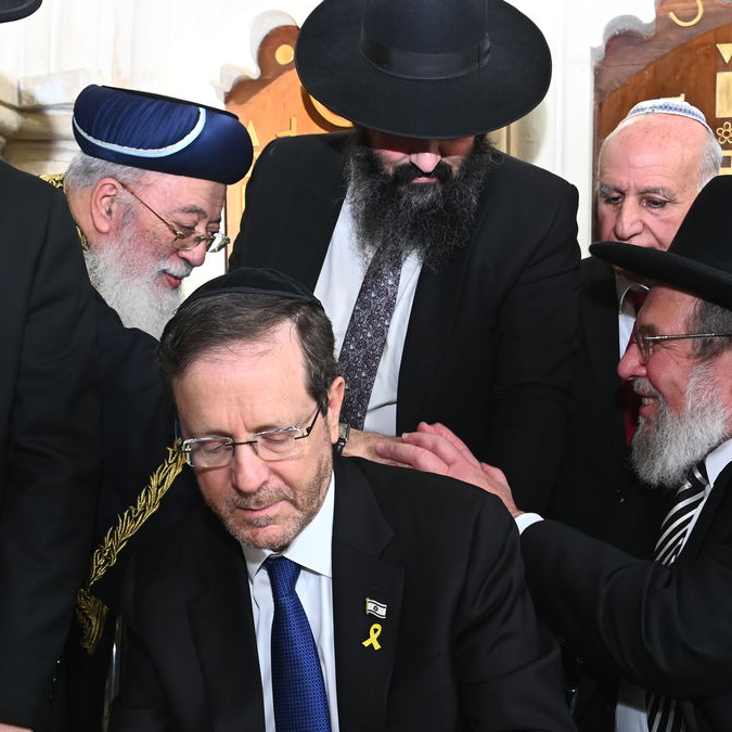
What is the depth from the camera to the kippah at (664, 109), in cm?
146.0
